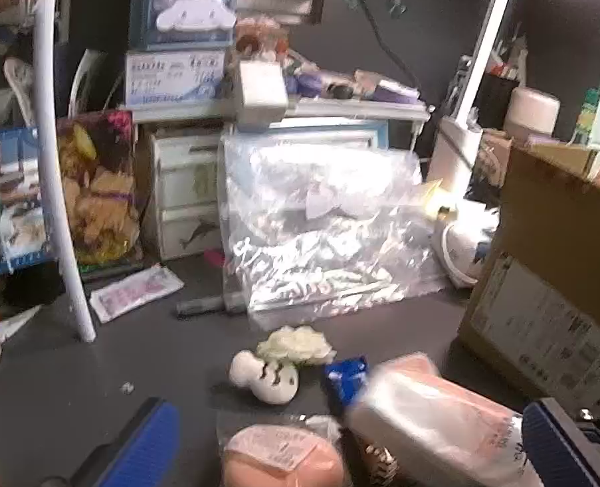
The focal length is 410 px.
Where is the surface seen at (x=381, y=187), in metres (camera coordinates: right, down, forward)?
(0.083, -0.058, 0.413)

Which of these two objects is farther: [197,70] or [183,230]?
[183,230]

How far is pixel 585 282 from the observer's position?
0.211 metres

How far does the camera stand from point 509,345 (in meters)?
0.278

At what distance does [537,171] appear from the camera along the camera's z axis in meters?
0.224

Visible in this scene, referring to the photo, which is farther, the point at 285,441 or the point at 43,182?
the point at 43,182

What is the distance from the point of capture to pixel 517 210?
24.8 cm

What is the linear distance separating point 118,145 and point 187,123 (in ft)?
0.230

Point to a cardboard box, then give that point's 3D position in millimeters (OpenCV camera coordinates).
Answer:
(586, 271), at (178, 14, 209)

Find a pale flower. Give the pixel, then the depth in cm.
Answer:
(297,345), 27.1 cm

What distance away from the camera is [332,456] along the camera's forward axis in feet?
0.659

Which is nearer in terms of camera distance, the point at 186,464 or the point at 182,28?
the point at 186,464

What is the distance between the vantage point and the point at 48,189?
9.03 inches

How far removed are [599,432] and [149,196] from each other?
1.283 ft

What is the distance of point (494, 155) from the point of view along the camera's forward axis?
61.9 cm

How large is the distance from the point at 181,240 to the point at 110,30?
274 mm

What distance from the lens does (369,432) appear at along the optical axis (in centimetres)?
18.2

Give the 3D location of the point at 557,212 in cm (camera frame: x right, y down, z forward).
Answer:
(16.0, -2.3, 21.9)

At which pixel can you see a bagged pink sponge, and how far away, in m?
(280, 467), 0.185 m

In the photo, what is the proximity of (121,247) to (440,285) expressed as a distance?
32.3 cm
